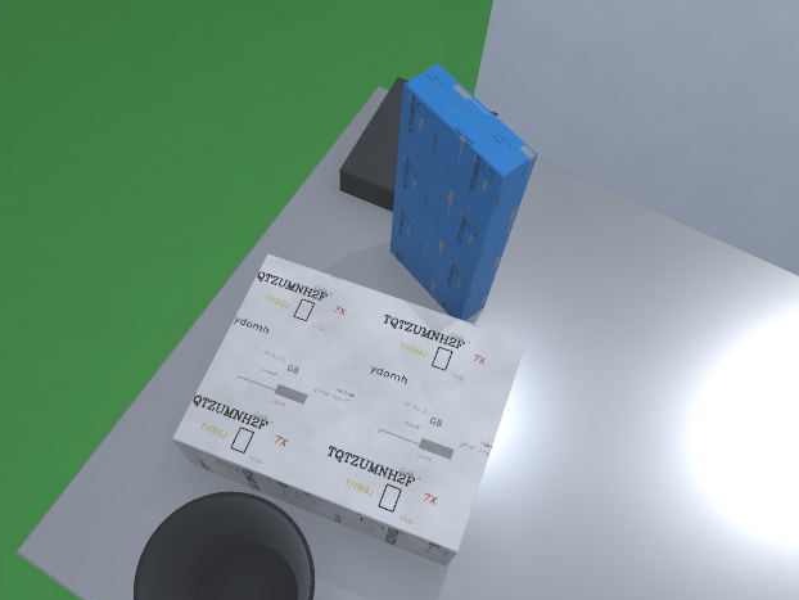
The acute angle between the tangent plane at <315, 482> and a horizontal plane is 0 deg.
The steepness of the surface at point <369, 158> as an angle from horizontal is 0 deg.
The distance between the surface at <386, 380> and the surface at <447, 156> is 0.165 metres.
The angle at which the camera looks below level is 62 deg.
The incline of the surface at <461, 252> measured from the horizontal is 90 deg.
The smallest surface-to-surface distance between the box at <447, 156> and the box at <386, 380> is 0.030 metres.
